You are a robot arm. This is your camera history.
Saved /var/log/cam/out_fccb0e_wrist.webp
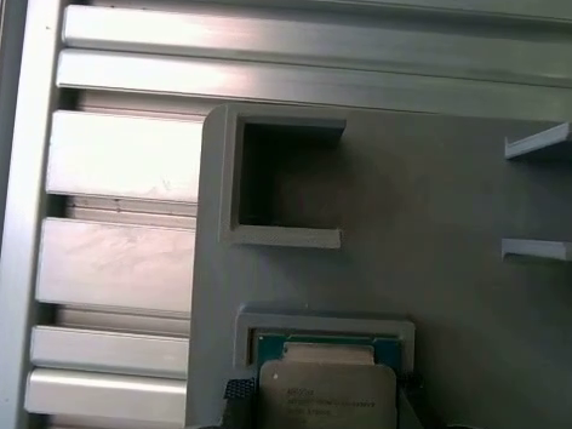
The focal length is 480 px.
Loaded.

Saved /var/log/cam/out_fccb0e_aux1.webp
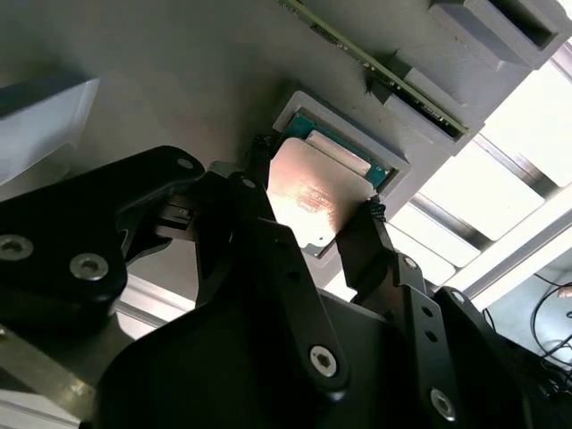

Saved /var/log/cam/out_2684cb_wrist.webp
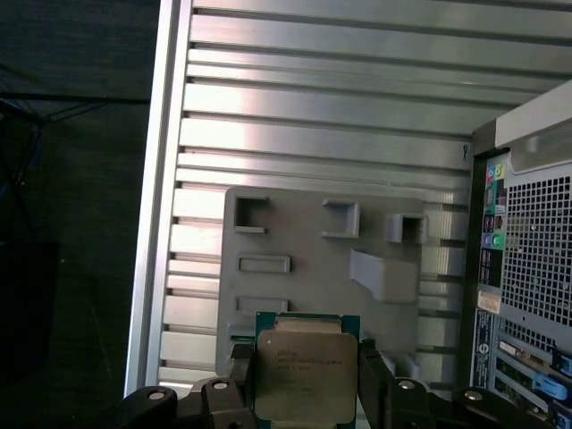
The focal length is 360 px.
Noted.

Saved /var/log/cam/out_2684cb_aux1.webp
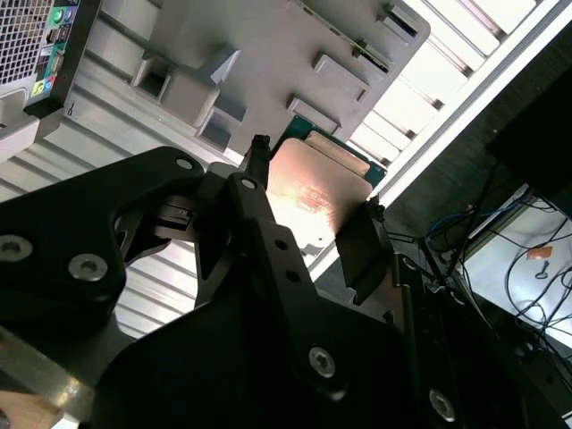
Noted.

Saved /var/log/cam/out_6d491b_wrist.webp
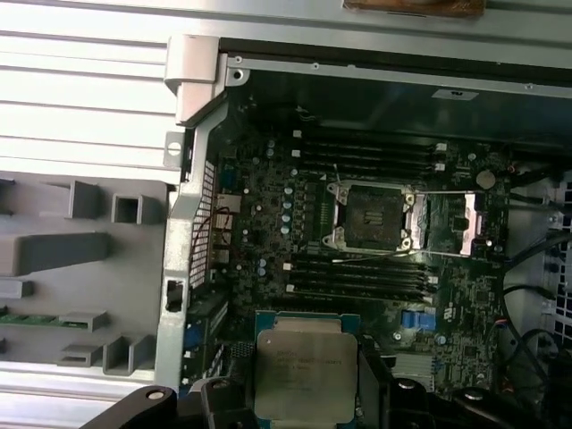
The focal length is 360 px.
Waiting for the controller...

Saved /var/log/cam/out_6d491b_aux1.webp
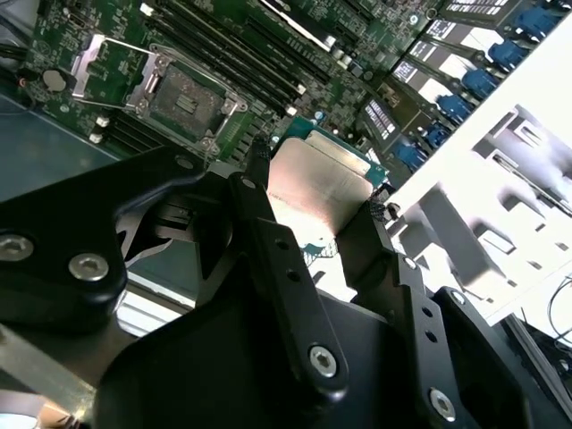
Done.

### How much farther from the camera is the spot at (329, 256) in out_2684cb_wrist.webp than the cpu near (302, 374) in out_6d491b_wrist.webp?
23.9 centimeters

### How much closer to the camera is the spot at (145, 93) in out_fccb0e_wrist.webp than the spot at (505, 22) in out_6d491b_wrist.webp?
22.2 centimeters

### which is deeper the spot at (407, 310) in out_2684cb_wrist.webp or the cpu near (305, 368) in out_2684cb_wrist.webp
The spot at (407, 310) in out_2684cb_wrist.webp

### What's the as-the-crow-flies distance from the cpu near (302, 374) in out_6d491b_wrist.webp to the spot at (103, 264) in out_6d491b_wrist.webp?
31.7 centimeters

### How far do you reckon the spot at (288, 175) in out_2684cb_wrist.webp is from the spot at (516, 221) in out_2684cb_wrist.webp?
22.7 centimeters

